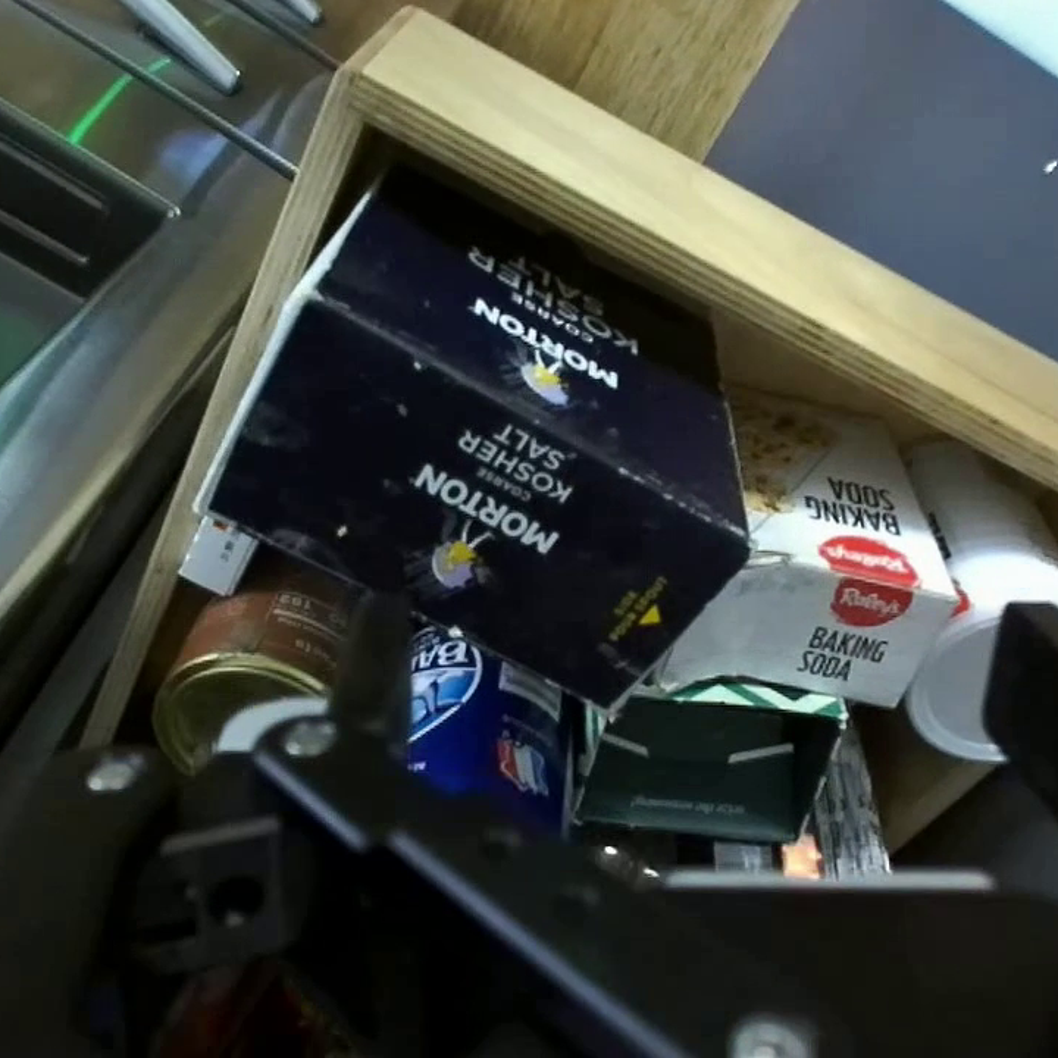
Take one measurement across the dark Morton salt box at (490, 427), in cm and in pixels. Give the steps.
Real size ≈ 13.1 cm
Edges: (278, 324), (747, 552)
Apparent size = √((747 - 278)² + (552 - 324)²) = 521 px
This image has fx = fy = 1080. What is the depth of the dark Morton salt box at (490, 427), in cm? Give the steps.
Distance = focal length × real size / apparent size = 1080 × 13.1 / 521 = 27.2 cm
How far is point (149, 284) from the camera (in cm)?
53.4
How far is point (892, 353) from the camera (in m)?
0.343
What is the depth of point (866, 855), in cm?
42.3
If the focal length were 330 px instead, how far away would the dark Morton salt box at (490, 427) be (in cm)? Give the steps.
Distance = focal length × real size / apparent size = 330 × 13.1 / 521 = 8.3 cm
